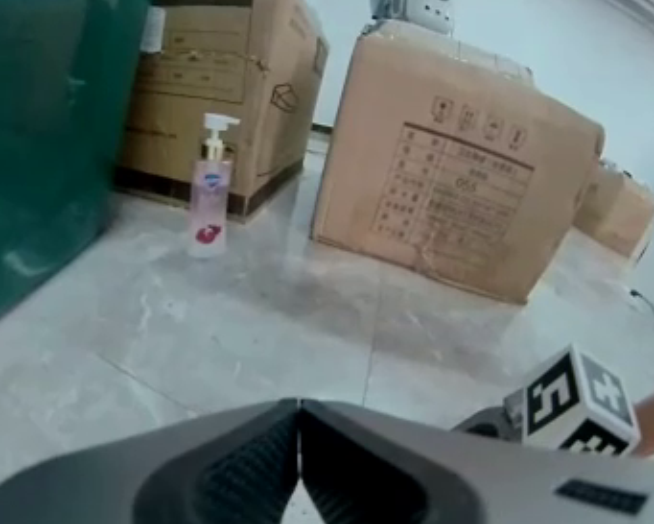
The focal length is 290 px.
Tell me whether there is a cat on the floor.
No, there is no cat on the floor.

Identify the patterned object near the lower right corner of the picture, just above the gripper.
It is a cube with black-and-white marker patterns on its faces.

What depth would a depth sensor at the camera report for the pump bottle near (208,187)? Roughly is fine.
Roughly 424mm.

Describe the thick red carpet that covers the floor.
The floor is bare, shiny grey tile.

